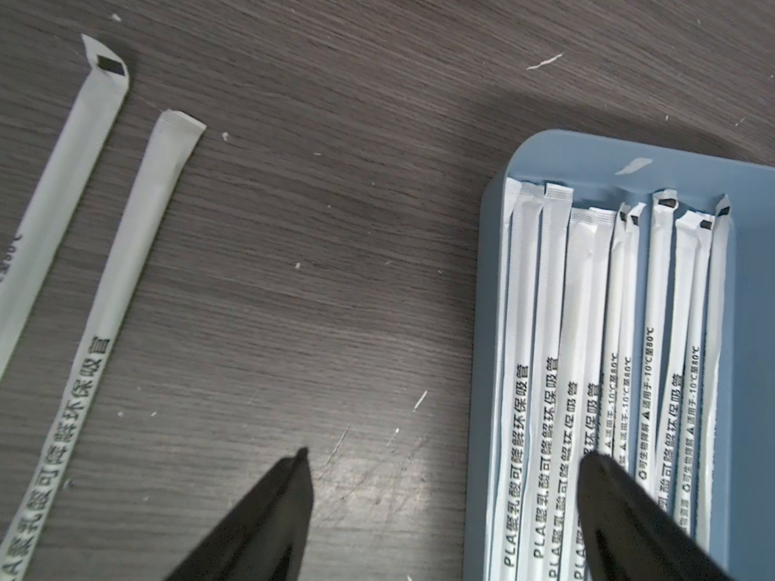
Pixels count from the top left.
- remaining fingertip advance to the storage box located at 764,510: 8 cm.
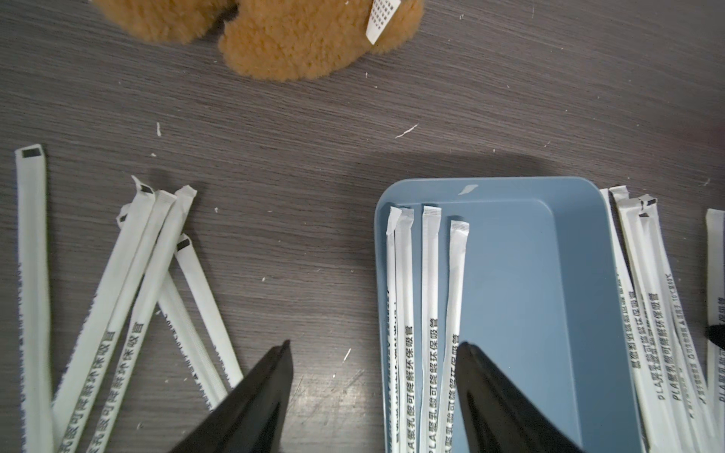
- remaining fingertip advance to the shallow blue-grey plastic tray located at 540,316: 10 cm.
